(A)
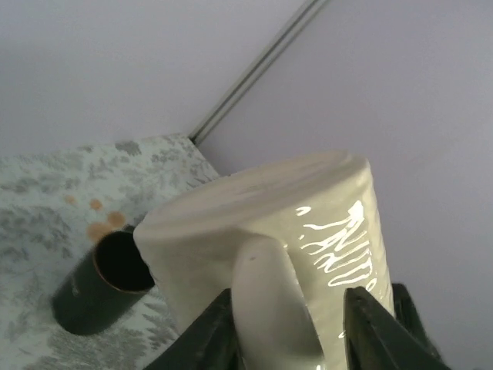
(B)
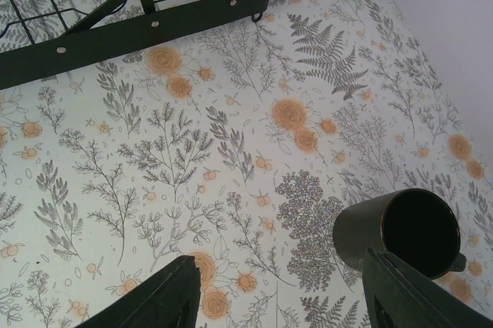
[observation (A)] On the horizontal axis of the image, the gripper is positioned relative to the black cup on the right.
